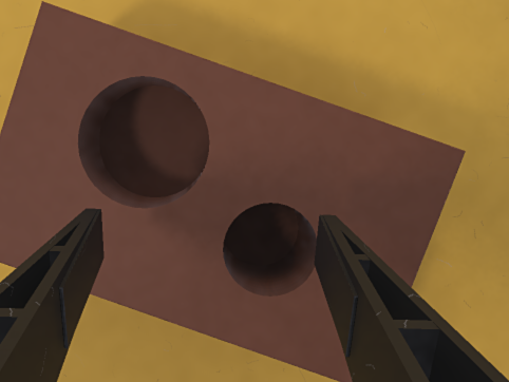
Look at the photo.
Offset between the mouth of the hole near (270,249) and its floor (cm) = 4.4
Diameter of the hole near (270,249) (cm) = 3.2
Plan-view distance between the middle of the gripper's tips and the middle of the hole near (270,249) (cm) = 2.3
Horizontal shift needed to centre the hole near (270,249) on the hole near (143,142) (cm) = 5.6
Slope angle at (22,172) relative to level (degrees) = 0
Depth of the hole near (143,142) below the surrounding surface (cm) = 3.3
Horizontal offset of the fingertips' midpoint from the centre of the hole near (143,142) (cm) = 3.4
